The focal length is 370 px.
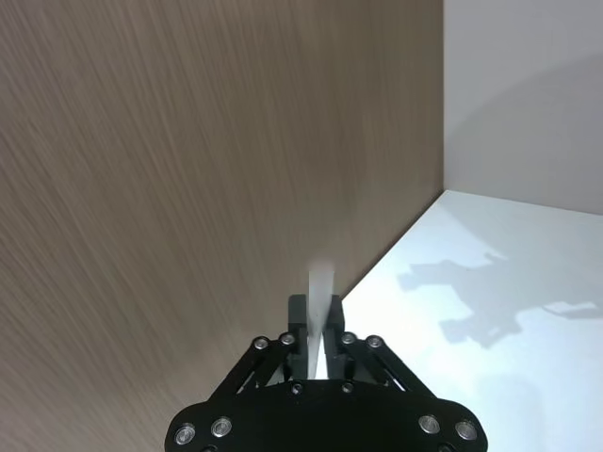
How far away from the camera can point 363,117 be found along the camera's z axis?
46.0cm

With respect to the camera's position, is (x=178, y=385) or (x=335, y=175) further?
(x=335, y=175)

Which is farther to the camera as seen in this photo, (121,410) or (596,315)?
(596,315)

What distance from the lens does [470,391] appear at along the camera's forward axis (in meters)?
0.38

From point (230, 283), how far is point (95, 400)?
0.14m

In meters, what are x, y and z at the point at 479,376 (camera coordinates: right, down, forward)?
(0.188, 0.157, 0.388)

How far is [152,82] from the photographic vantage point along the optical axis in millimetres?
258

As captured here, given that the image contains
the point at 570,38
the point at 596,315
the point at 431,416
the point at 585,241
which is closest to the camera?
the point at 431,416

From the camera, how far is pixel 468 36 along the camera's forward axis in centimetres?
54.3

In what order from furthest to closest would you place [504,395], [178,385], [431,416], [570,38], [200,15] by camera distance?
[570,38], [504,395], [178,385], [200,15], [431,416]

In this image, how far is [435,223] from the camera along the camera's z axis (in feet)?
2.08

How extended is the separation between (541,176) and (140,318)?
0.62 metres

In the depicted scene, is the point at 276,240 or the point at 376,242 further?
the point at 376,242

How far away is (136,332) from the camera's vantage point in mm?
296

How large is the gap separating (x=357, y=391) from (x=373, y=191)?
1.360 ft

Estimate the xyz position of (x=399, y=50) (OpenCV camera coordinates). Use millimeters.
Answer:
(128, -231, 480)

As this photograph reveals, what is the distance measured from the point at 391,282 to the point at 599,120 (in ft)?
1.19

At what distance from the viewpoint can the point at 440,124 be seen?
2.079 ft

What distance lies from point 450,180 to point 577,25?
0.29 metres

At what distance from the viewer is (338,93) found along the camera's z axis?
1.351ft

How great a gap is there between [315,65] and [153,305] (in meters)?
0.28

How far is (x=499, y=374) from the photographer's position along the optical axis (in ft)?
1.26

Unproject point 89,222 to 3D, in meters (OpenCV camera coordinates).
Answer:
(-0.143, -0.004, 0.250)
